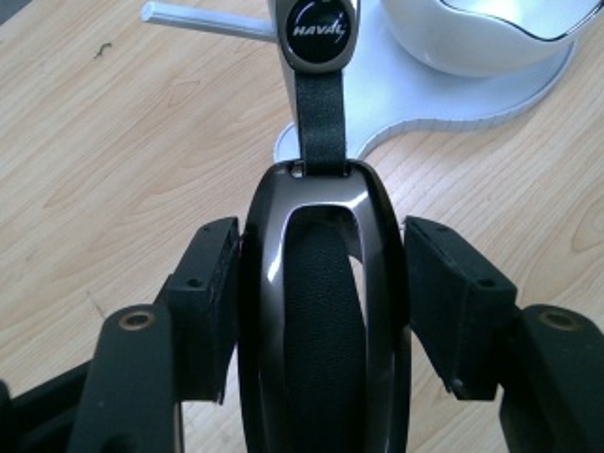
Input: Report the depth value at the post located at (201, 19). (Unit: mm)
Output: 152 mm.
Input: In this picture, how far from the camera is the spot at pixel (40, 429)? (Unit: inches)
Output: 2.4 in.
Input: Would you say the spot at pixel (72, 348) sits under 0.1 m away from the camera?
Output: No.
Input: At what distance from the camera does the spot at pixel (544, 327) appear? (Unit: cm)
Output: 6.9 cm.
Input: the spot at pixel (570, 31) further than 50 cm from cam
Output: No.
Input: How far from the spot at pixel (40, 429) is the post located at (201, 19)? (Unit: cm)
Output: 14.2 cm.
